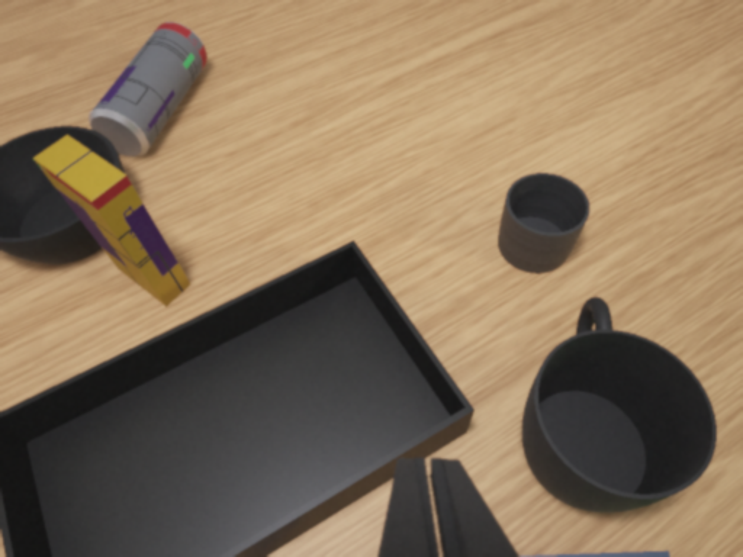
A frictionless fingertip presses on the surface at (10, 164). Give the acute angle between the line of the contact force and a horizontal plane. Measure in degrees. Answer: 11
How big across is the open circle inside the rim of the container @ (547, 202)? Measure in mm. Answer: 53
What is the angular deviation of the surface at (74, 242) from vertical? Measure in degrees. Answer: 14
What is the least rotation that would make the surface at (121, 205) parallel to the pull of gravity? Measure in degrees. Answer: 0
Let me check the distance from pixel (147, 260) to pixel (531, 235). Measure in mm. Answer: 262
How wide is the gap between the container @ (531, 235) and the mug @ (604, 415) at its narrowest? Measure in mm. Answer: 49
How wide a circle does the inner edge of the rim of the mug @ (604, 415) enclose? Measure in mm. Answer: 86
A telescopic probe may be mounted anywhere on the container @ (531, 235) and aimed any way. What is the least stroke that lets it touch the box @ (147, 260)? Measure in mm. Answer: 237
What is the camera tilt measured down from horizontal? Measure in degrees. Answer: 57
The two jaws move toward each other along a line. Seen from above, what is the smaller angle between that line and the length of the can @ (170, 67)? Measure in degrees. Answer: 76
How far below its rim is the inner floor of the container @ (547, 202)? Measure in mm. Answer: 47
